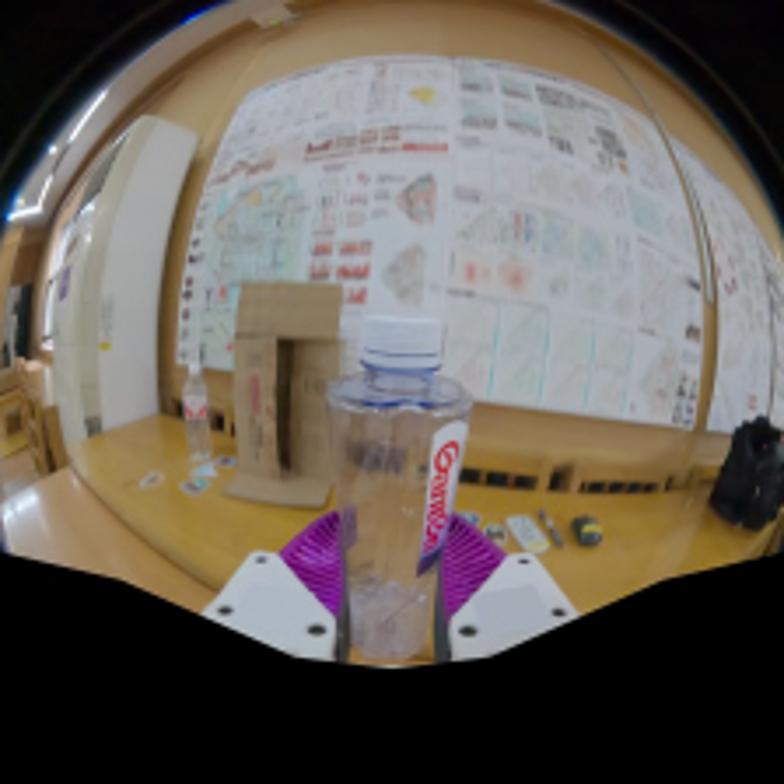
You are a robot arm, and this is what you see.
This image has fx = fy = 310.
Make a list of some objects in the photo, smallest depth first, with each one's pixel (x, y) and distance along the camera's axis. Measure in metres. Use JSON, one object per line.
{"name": "yellow tape measure", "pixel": [586, 530], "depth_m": 0.437}
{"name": "brown cardboard box", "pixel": [288, 334], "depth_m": 0.548}

